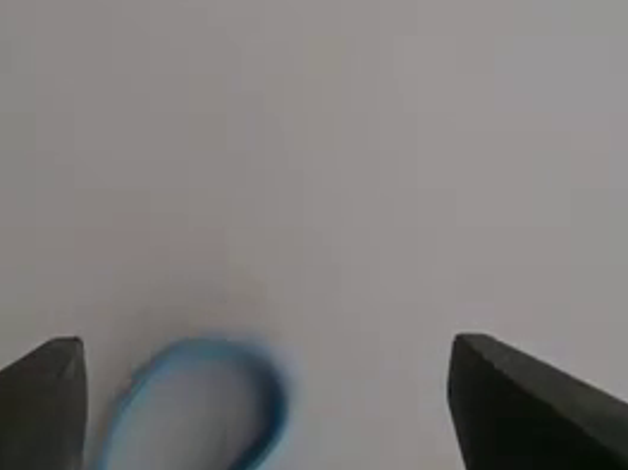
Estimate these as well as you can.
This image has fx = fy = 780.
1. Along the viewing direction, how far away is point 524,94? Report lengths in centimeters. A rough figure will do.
That's 21 cm.
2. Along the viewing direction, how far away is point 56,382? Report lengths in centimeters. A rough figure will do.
That's 9 cm.
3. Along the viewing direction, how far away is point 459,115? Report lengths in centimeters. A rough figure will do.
That's 21 cm.
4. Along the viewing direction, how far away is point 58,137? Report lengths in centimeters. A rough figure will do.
That's 19 cm.
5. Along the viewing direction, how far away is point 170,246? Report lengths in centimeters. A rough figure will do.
That's 19 cm.
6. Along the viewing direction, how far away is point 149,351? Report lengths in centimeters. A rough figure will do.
That's 19 cm.
